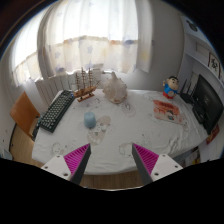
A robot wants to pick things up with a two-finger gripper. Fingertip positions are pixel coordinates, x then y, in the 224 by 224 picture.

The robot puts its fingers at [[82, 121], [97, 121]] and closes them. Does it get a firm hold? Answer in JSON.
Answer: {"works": true}

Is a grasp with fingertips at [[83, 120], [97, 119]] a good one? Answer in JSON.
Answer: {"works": true}

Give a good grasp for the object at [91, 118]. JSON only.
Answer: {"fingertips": [[82, 120], [97, 120]]}

